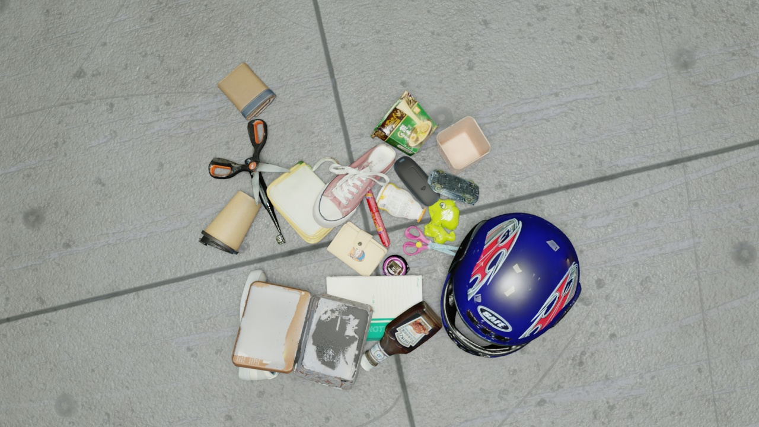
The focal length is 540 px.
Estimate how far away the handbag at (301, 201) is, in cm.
122.9
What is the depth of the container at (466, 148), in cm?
117.9
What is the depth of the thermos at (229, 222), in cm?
121.9
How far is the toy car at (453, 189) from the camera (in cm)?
119.7
